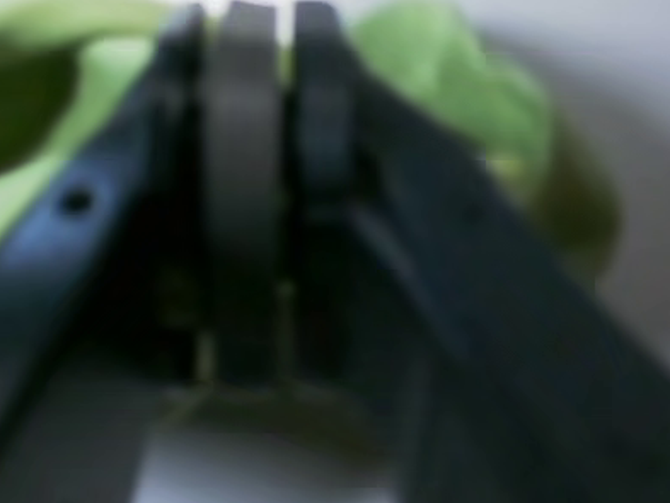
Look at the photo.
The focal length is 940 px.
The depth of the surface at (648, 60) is 299 millimetres.
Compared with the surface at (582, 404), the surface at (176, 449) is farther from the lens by 197 millimetres.
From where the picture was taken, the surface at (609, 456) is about 60 millimetres away.
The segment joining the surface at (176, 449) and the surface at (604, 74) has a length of 172 millimetres.
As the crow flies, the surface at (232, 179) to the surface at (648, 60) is 241 millimetres.
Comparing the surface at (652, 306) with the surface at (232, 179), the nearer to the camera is the surface at (232, 179).
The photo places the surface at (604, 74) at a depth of 297 millimetres.
